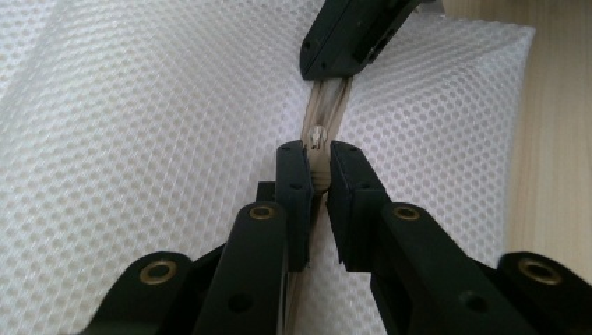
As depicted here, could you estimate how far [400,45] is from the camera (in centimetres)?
14.2

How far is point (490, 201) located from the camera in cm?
12.7

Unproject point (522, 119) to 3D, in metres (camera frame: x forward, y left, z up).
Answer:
(0.140, -0.106, 0.023)

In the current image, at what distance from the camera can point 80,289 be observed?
3.90 inches

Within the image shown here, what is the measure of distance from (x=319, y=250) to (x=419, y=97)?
8.2 centimetres

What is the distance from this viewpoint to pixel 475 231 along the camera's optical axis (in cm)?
12.2

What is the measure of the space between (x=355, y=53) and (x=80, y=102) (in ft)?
0.353

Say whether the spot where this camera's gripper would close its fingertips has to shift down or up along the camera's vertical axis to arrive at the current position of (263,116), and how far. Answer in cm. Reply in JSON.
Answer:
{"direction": "up", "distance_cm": 2.3}

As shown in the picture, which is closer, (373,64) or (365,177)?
(365,177)

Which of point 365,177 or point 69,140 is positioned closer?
point 365,177

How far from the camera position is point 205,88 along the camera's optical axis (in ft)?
0.409

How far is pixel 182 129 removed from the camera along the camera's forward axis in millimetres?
118

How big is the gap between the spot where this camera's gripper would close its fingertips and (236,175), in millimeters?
33

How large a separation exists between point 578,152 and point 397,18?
11.2 cm

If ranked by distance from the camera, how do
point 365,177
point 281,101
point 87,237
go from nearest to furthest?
1. point 365,177
2. point 87,237
3. point 281,101

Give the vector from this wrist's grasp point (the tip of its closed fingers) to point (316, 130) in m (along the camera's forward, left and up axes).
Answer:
(0.001, 0.002, 0.016)

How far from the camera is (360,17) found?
0.102 m

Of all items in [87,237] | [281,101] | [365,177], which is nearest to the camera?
[365,177]

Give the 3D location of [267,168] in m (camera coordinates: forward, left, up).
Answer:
(0.118, 0.011, 0.000)

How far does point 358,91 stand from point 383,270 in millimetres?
83

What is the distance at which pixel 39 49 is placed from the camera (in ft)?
0.394

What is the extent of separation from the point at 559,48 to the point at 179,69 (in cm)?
18.8

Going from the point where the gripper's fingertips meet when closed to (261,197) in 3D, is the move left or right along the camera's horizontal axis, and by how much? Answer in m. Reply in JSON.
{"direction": "left", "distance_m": 0.020}

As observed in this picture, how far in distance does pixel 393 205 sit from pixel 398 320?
1.01 inches

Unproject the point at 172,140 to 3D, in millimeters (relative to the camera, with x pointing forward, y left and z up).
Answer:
(117, 48, 11)

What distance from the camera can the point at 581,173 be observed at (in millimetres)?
136

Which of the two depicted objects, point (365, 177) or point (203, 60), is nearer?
point (365, 177)
